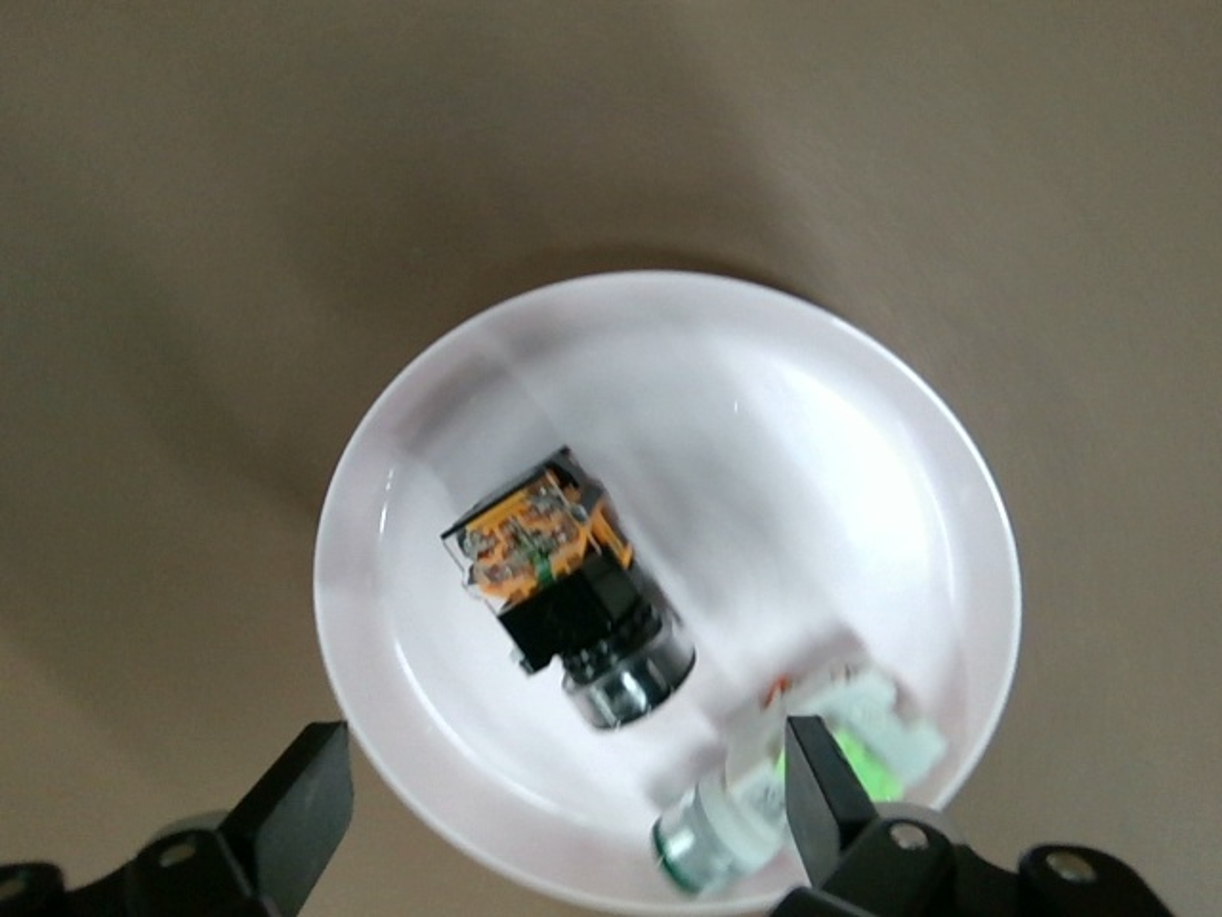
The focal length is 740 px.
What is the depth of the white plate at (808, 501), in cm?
20.1
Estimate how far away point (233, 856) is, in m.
0.109
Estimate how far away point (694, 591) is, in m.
0.205
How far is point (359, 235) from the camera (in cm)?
19.0
